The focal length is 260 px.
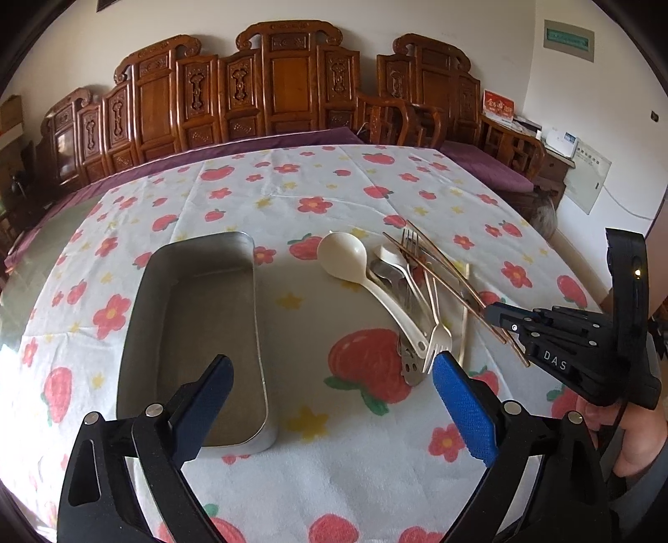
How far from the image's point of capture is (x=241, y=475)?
0.478 ft

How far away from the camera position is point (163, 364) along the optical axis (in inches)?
7.93

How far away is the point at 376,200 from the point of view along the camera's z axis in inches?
16.38

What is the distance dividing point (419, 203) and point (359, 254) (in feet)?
0.679

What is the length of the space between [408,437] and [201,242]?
0.275 meters

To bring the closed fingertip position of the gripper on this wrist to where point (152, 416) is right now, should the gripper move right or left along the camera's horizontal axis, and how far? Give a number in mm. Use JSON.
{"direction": "left", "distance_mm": 59}

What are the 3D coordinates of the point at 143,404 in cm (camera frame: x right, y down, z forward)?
(-15.7, 10.0, 15.2)

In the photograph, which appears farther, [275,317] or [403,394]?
[275,317]

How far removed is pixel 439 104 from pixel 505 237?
4.049 ft

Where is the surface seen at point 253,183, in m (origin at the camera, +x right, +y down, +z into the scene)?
(-0.153, -0.192, 0.448)

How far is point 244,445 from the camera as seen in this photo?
4.85 inches

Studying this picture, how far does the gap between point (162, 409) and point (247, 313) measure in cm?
18.8

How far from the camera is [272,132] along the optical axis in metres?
1.071

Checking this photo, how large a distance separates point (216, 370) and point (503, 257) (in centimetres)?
40.3

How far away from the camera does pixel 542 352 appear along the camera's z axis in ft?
0.402

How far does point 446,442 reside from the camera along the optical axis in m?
0.168

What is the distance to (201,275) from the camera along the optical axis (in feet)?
0.905

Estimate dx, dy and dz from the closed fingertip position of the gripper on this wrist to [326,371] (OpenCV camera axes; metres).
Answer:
(-0.006, 0.040, 0.083)

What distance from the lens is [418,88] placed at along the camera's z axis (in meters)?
1.046

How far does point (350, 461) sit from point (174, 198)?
0.517m

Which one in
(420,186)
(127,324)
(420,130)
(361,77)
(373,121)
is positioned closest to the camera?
(127,324)

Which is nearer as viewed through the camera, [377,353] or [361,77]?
[377,353]

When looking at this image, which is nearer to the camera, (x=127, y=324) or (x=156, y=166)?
(x=127, y=324)

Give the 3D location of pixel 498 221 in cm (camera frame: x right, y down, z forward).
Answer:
(31.8, -12.1, 41.1)

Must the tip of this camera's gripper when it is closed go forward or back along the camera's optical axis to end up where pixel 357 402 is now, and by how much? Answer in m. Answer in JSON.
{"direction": "forward", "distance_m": 0.064}

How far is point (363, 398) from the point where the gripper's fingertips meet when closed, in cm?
9.3

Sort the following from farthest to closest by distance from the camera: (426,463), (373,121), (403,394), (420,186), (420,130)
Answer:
(373,121), (420,130), (420,186), (403,394), (426,463)
